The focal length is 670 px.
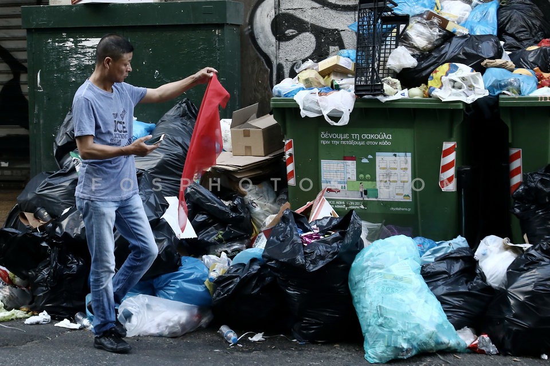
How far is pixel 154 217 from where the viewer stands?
4.09 m

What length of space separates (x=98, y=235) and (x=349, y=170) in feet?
5.98

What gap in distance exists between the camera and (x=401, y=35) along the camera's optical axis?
193 inches

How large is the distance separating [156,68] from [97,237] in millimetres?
2718

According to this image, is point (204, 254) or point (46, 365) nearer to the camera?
point (46, 365)

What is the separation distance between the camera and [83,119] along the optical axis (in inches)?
126

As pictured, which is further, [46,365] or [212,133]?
[212,133]

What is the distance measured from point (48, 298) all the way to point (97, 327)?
77 cm

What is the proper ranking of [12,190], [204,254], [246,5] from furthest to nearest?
[12,190]
[246,5]
[204,254]

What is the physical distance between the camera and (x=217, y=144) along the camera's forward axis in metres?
4.00

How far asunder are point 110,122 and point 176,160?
64.3 inches

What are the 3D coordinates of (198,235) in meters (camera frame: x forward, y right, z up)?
(4.54, -0.52, -0.36)

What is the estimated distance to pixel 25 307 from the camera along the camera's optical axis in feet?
14.0

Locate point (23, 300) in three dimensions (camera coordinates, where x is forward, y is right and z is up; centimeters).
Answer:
(432, -163, -76)

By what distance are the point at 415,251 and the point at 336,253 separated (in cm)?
52

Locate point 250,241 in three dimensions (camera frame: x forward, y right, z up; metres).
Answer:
(4.71, -0.17, -0.41)

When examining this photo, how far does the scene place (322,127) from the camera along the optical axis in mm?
4512

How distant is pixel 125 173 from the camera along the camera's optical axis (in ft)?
11.3

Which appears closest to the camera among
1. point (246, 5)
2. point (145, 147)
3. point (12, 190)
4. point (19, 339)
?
point (145, 147)

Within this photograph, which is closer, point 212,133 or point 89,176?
point 89,176

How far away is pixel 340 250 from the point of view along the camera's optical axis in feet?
11.4

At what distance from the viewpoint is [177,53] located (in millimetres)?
5707

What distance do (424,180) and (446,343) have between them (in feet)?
4.32
